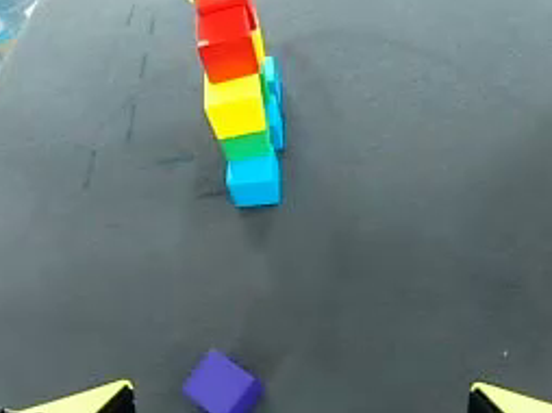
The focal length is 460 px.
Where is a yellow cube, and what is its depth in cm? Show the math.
Position in the image: (231, 103)
Edges: (205, 108), (263, 103)
Size in the image = √((263 − 205)² + (108 − 103)²) = 58 px
Real size ≈ 3.4 cm
Depth = focal length × real size / size in the image = 460 × 3.4 / 58 = 27.0 cm
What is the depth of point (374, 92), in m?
0.357
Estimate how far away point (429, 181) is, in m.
0.312
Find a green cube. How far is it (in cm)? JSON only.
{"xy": [251, 146], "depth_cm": 28.7}
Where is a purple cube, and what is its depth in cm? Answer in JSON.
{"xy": [222, 388], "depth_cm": 23.5}
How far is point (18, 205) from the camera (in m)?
0.353
